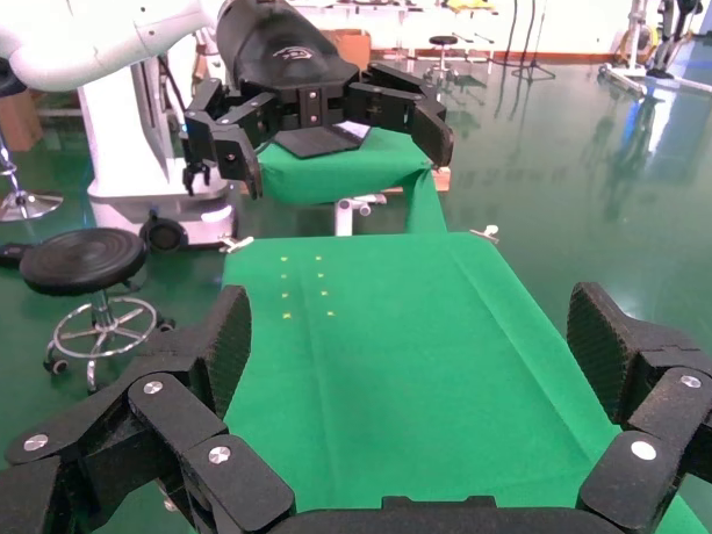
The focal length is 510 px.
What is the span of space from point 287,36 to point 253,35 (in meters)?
0.02

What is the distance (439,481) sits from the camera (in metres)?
0.60

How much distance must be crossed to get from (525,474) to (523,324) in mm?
289

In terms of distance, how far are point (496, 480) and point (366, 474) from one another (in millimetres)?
157

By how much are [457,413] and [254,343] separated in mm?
336

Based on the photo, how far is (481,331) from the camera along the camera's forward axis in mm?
825

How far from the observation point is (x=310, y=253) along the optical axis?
1039 mm

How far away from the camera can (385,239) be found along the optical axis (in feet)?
3.53

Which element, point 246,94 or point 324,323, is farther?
point 324,323

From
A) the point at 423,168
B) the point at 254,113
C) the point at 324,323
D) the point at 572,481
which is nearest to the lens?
the point at 254,113

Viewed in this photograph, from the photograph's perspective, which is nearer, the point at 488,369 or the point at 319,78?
the point at 319,78

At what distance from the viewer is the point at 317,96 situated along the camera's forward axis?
29.9 cm

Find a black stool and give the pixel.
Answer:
(92,258)

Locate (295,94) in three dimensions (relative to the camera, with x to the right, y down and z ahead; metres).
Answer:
(-0.034, -0.099, 0.294)

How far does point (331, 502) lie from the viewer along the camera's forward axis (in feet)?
1.91

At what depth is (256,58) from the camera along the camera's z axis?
1.022 feet

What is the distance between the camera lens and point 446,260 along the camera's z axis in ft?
3.28

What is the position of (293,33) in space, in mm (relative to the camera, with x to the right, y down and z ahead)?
(-39, -148, 321)
